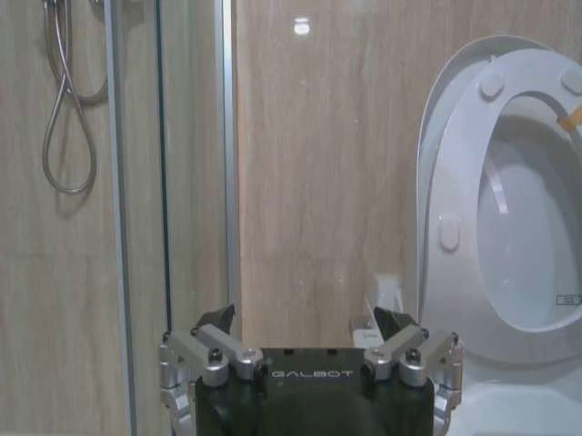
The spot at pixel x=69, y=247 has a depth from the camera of 88.3 centimeters.
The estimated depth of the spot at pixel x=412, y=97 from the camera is 83.2 centimeters.
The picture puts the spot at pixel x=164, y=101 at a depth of 47.3 centimeters.
